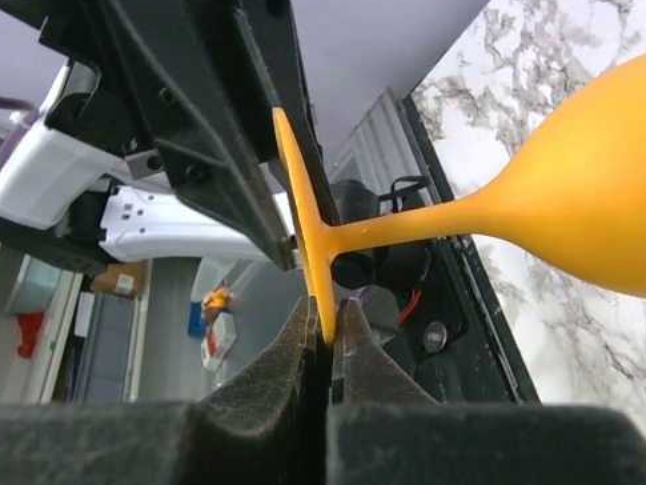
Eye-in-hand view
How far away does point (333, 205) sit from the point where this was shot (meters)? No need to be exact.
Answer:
0.16 m.
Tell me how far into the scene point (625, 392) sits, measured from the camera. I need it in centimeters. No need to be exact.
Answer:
34 cm.
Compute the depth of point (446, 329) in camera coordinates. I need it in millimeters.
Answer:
489 mm.
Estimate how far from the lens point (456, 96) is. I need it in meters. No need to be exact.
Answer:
0.60 m.
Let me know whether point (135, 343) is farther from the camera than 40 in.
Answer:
Yes.
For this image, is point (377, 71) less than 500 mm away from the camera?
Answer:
No.
